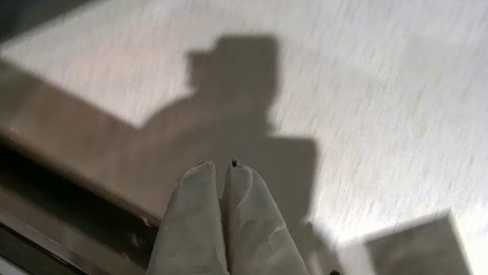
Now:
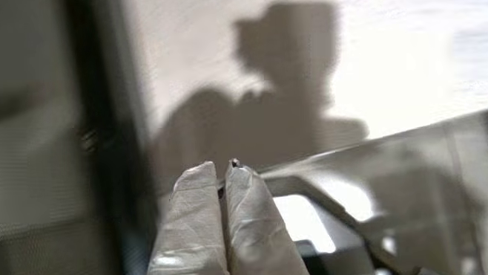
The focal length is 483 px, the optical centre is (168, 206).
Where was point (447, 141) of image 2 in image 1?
hidden
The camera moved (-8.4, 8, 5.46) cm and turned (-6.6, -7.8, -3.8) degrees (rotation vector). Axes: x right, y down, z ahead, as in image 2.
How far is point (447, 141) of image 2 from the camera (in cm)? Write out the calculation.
Same point in image 1: hidden, so can't triangulate
Depth ≈ 104.4 cm
